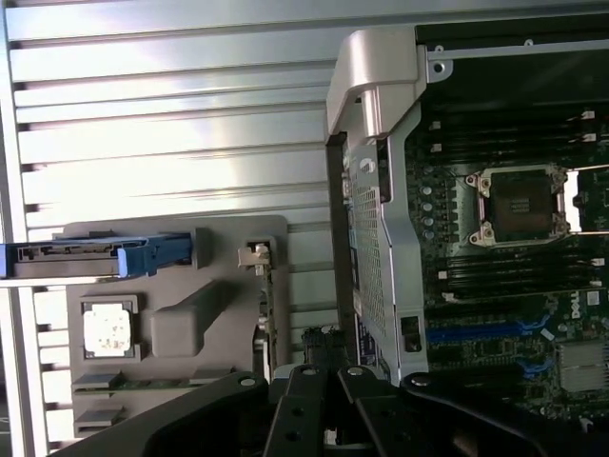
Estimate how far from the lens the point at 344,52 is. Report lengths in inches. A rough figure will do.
Around 8 inches
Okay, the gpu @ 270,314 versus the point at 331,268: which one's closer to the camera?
The gpu @ 270,314
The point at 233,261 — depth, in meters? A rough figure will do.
Around 0.37 meters
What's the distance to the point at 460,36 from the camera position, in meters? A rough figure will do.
Around 0.20 meters
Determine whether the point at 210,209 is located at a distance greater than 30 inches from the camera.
No
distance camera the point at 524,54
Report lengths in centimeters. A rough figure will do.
Around 21 centimeters
